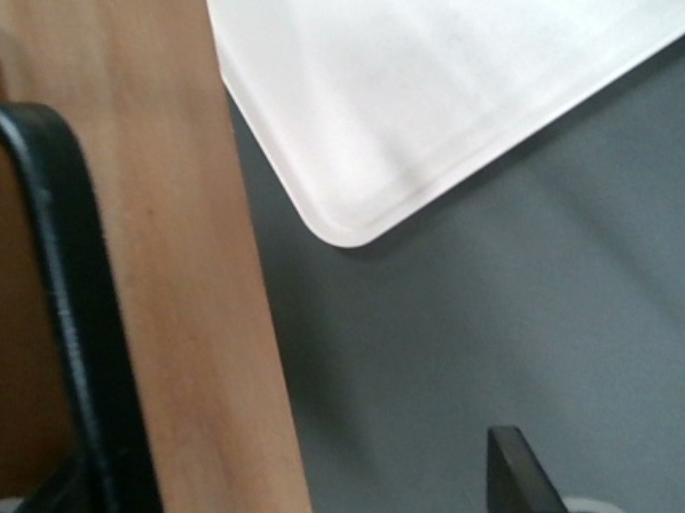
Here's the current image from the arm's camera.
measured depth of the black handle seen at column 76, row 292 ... 4.4 inches
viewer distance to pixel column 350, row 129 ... 14.7 inches
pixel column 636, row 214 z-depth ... 12.2 inches
